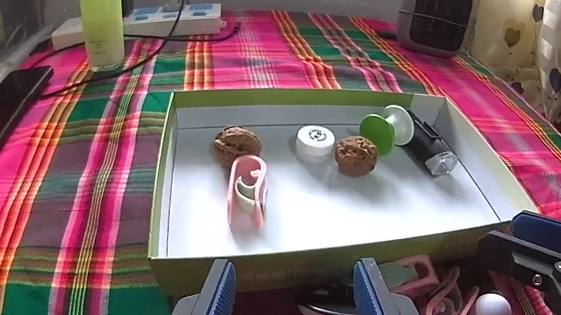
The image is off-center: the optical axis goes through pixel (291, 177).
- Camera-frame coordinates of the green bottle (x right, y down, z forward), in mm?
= (-201, -185, 268)
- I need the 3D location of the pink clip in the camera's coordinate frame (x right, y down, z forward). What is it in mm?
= (-28, 4, 197)
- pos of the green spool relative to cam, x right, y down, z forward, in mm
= (67, -41, 238)
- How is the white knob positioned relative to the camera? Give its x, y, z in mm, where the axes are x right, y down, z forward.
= (107, 71, 148)
